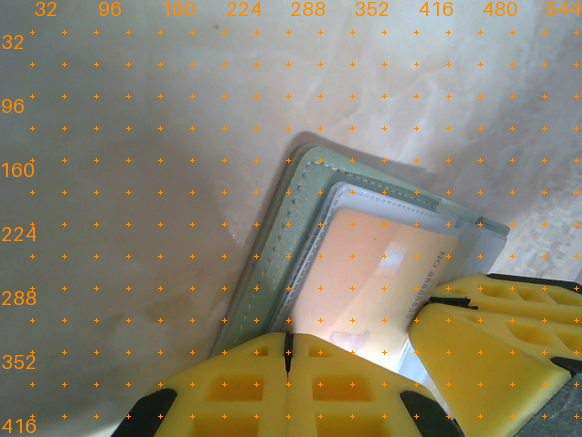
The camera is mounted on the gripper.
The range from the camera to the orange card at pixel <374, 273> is 9.8 cm.
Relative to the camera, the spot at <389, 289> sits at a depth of 10.5 cm.
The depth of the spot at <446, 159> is 11.9 cm.
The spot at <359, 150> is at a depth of 8.9 cm.
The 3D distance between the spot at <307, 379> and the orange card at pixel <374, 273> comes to 3.9 cm.
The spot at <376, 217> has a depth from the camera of 8.9 cm.
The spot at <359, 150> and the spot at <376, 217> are 1.7 cm apart.
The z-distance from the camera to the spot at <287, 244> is 8.2 cm.
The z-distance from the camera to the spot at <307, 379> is 6.8 cm.
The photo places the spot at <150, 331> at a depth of 7.4 cm.
